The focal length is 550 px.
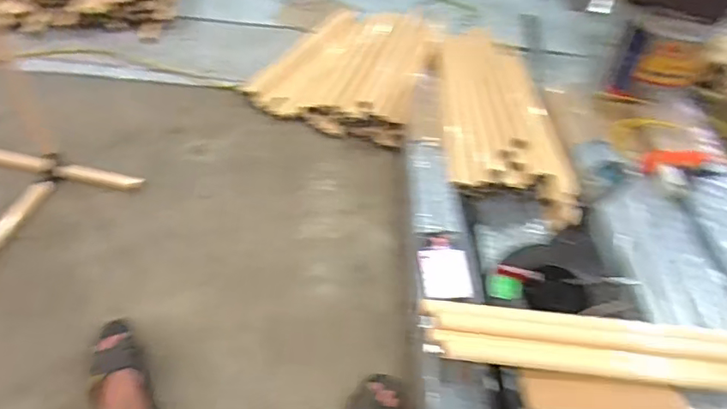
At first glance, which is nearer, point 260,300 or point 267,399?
point 267,399

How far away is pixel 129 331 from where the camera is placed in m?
1.02

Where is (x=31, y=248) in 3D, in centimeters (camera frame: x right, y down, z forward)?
(-72.5, 9.5, 117.8)

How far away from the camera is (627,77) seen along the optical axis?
1.67m

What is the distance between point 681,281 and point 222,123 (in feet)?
3.88

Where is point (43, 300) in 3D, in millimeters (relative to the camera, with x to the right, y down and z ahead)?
(-651, 195, 1097)

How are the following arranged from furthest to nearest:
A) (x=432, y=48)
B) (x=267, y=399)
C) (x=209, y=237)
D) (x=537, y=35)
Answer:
1. (x=537, y=35)
2. (x=432, y=48)
3. (x=209, y=237)
4. (x=267, y=399)

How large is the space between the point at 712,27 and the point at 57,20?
201.2 cm

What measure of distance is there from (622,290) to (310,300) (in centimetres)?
60.8

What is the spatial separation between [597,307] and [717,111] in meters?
1.02

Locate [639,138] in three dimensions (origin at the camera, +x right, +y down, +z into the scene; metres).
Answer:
(0.726, -0.173, 1.470)

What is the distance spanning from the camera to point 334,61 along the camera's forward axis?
68.90 inches

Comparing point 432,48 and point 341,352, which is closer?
point 341,352

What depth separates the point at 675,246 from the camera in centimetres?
123.5

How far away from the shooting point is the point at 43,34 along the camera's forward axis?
1839mm

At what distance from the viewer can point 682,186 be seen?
1331mm

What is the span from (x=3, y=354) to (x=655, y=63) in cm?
178.0

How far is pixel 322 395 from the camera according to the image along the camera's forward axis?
1041 mm

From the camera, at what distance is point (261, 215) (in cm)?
132.3

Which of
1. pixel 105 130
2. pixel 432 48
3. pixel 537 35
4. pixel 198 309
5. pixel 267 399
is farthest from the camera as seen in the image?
pixel 537 35

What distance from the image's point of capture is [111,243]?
4.052 feet

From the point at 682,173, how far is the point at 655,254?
33.0cm
